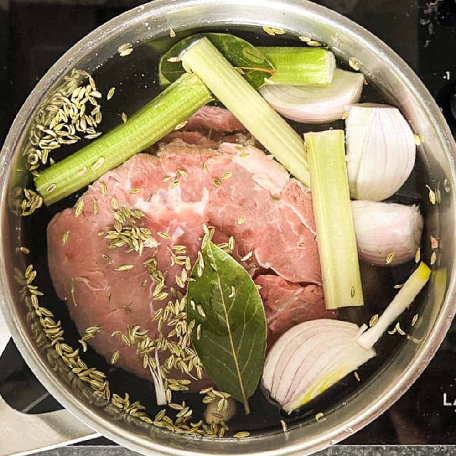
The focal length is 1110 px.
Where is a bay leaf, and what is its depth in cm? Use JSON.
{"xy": [227, 323], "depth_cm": 49.4}
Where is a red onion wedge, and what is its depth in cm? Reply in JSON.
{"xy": [328, 349], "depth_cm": 50.2}
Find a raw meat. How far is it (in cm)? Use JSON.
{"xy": [184, 220], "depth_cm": 50.2}
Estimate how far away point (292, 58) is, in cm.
50.4
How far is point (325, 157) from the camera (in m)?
0.500
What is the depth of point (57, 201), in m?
0.506
